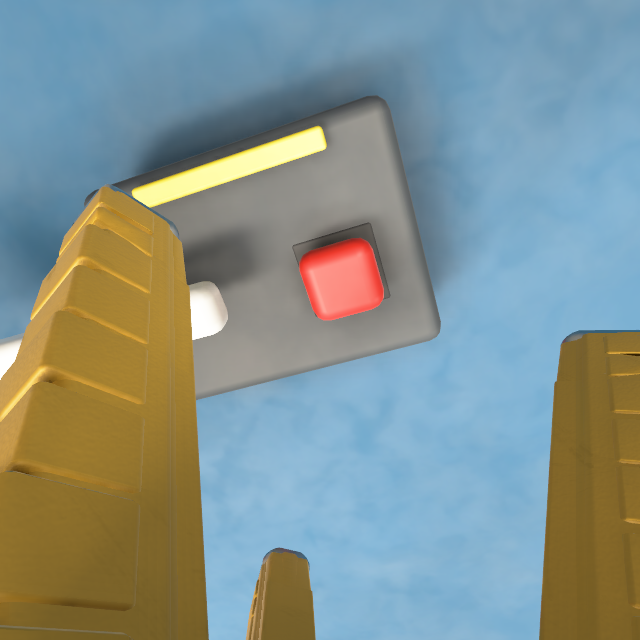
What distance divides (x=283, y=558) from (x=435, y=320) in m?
0.13

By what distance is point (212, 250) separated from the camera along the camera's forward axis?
0.23 meters

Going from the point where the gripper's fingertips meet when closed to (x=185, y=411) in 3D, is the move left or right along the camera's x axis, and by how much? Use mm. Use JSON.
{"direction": "left", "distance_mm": 26}

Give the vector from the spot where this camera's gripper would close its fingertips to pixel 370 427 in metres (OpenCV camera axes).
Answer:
(0.029, 0.051, 0.190)

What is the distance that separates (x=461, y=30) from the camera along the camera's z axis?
23.2cm

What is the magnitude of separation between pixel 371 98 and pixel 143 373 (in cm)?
17.2

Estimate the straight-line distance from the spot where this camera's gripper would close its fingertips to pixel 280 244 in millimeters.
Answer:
108

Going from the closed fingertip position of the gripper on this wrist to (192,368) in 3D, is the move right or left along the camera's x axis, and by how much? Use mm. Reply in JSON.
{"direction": "left", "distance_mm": 27}

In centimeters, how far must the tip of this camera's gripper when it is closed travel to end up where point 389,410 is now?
19.2

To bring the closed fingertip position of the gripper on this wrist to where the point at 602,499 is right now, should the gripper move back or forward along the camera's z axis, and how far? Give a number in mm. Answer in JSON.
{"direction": "back", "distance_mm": 60}

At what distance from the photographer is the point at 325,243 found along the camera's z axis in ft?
0.72

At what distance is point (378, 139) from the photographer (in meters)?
0.20

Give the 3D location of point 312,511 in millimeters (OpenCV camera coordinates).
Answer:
(-6, 144, 355)

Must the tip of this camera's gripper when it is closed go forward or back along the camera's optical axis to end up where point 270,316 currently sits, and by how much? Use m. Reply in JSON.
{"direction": "forward", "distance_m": 0.102}

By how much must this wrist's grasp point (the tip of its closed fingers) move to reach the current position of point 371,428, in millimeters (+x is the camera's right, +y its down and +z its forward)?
(30, 52, 190)

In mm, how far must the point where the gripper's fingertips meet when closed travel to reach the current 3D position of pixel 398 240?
108

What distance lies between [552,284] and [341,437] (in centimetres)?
16.7

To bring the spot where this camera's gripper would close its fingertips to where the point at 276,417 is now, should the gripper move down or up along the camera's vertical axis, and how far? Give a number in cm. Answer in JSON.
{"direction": "down", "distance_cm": 4.4}

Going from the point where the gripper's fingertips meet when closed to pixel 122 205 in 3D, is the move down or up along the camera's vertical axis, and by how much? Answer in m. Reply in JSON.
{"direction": "up", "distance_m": 0.047}

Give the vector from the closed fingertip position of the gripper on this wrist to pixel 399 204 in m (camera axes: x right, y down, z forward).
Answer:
(0.030, -0.075, 0.079)
